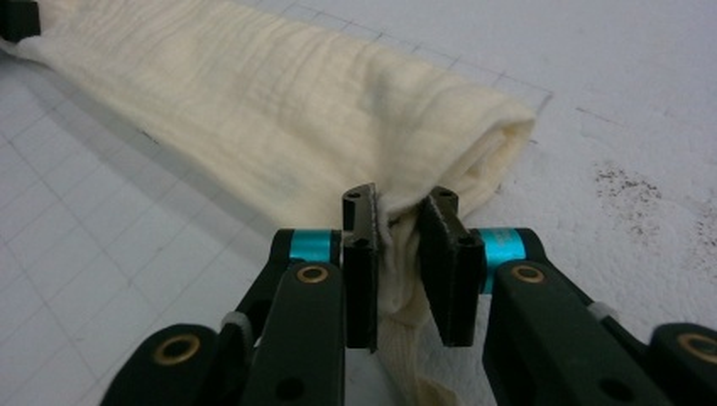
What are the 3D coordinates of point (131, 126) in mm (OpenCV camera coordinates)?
(-102, -35, 165)

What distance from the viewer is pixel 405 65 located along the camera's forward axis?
4.47 inches

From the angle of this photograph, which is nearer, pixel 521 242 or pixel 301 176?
pixel 521 242

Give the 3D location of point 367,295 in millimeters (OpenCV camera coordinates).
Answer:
(2, 18, 72)

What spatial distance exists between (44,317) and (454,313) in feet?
0.442

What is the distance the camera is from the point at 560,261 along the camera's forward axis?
0.103 m

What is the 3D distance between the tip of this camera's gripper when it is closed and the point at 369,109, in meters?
0.036

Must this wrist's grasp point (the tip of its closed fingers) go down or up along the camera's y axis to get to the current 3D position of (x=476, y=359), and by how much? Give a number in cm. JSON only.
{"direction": "down", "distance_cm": 3.4}

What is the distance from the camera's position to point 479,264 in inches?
2.79

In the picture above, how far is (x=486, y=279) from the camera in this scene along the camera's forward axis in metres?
0.073

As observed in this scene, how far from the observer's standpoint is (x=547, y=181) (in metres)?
0.117

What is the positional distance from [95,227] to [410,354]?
0.409 ft

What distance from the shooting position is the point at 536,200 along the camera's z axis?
0.114m

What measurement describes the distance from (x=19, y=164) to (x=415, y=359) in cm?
19.1

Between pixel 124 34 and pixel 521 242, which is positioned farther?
pixel 124 34

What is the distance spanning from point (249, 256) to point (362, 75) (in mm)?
70

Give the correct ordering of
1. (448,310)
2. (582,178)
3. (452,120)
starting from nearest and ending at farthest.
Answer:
(448,310)
(452,120)
(582,178)

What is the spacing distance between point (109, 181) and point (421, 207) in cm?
13.2

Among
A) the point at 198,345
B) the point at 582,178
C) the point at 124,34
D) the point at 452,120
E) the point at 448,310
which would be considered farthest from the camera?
the point at 124,34

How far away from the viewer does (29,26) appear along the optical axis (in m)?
0.202

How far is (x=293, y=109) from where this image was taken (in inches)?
4.88

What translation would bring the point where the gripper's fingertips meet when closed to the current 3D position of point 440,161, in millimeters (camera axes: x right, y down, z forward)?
(12, -17, -21)

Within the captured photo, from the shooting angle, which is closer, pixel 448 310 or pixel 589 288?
pixel 448 310

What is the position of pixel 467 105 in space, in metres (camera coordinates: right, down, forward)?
(0.028, -0.025, 0.095)

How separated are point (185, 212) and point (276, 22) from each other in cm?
8.8

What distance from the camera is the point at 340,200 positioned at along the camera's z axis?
103mm

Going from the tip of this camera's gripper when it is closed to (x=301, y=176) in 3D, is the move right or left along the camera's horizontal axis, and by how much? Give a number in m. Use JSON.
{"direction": "left", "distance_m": 0.026}
